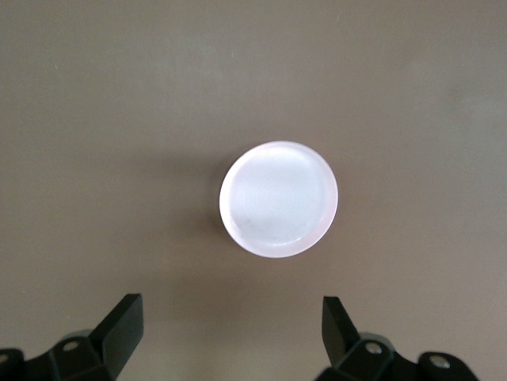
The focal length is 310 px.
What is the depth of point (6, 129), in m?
0.426
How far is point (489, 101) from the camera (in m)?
0.488
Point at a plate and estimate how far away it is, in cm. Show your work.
Position in the image: (279, 192)
Edge pixels: (219, 199), (337, 199)
Apparent size = 337 - 219 = 118 px
Actual size: about 18.4 cm
Distance = focal length * actual size / apparent size = 310 * 18.4 / 118 = 48.3 cm
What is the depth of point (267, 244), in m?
0.500
